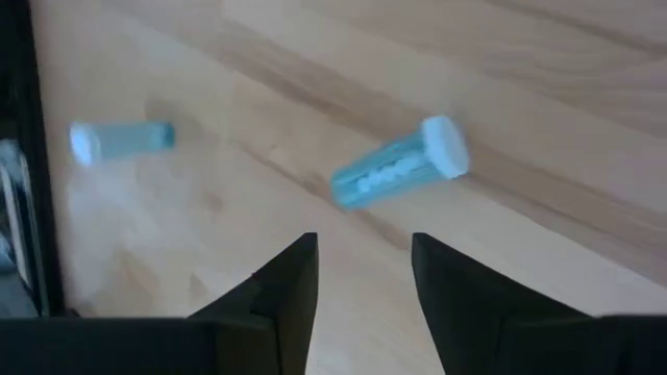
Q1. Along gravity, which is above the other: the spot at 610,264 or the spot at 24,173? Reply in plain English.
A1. Of the spot at 610,264 and the spot at 24,173, the spot at 24,173 is higher.

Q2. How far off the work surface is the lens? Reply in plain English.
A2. The camera is 16.0 centimeters above the work surface.

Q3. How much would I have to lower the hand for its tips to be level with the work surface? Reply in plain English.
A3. To bring its tips level with the work surface, the hand must descend 7.1 centimeters.

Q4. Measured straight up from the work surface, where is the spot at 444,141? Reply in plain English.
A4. Relative to the work surface, the height of the spot at 444,141 is 1.9 centimeters.

